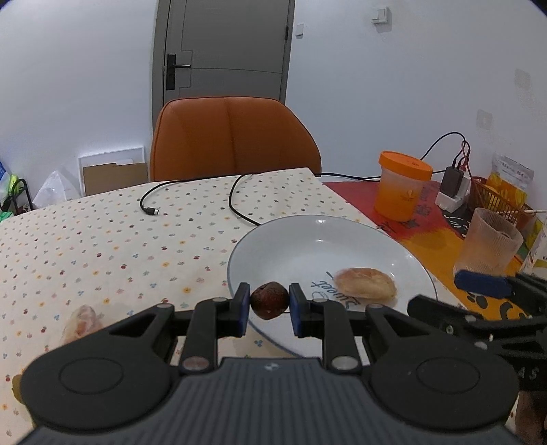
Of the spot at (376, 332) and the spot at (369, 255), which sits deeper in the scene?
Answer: For the spot at (376, 332) versus the spot at (369, 255), the deeper object is the spot at (369, 255).
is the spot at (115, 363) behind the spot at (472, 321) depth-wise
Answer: No.
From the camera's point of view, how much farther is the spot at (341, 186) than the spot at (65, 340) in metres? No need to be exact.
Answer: From the camera, the spot at (341, 186) is more distant than the spot at (65, 340) by 0.38 m.
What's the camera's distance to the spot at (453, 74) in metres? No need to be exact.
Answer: The photo places the spot at (453, 74) at a depth of 0.56 m.
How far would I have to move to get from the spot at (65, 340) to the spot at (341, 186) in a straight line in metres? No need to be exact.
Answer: Measured point to point, the spot at (65, 340) and the spot at (341, 186) are 0.54 m apart.
